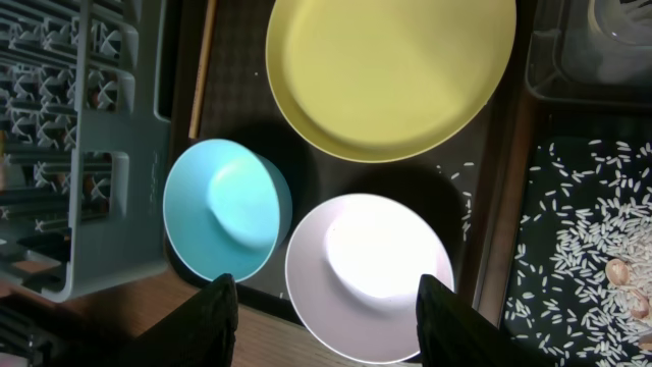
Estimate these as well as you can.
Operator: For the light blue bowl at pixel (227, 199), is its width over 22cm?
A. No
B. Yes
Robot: A
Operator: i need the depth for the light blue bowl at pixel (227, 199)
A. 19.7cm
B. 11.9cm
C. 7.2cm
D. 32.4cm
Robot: D
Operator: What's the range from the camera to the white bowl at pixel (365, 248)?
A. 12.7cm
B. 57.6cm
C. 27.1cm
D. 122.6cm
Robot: C
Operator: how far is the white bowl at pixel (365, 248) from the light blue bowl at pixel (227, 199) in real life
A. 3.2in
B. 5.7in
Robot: B
